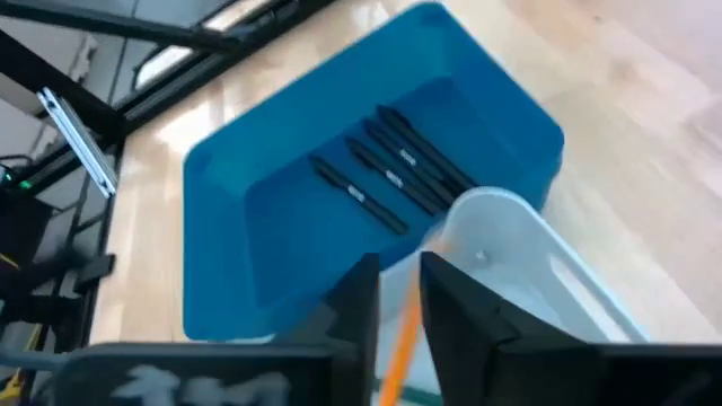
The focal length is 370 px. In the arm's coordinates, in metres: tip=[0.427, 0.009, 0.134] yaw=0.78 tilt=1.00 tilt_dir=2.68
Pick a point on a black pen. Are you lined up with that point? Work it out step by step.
Black pen: pixel (324, 169)
Spot straight below the gripper: (484, 348)
Error right in the picture ≈ -0.112 m
Error up in the picture ≈ 0.158 m
Picture right, in the arm's axes = (cos(yaw), sin(yaw)) = (cos(0.78), sin(0.78)) = (0.711, 0.703)
Picture up, in the arm's axes = (-sin(yaw), cos(yaw)) = (-0.703, 0.711)
Move = error right × picture right + error up × picture up = -0.112 × (0.711, 0.703) + 0.158 × (-0.703, 0.711) = (-0.191, 0.034) m
Target = tip + move = (0.427, 0.009) + (-0.191, 0.034) = (0.236, 0.043) m
Length of the move = √((-0.191)² + 0.034²) = 0.194 m
Lined up (within 0.02 m)? 0.194 ≥ 0.02, so no
